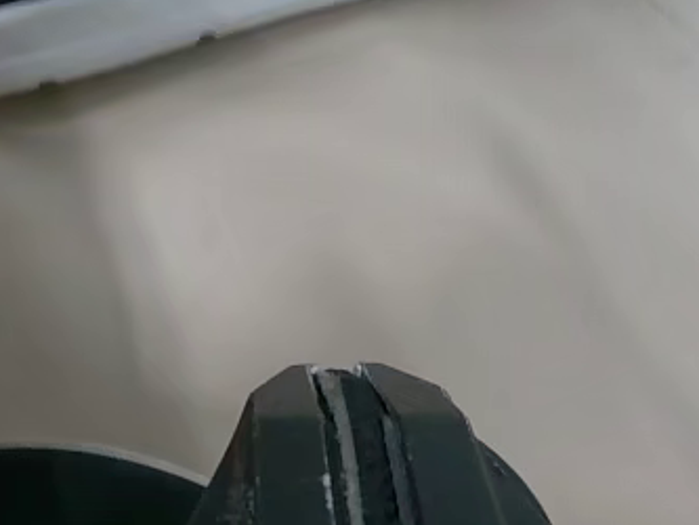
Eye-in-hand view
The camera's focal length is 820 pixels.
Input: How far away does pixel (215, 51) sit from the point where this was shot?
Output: ~23.7 cm.
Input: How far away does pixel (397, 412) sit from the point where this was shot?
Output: ~7.3 cm.
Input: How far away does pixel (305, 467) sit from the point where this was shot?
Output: ~6.6 cm.
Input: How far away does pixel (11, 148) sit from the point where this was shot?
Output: ~21.4 cm.
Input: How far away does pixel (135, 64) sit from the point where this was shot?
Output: ~23.5 cm.
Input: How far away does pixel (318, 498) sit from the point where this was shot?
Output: ~6.3 cm.
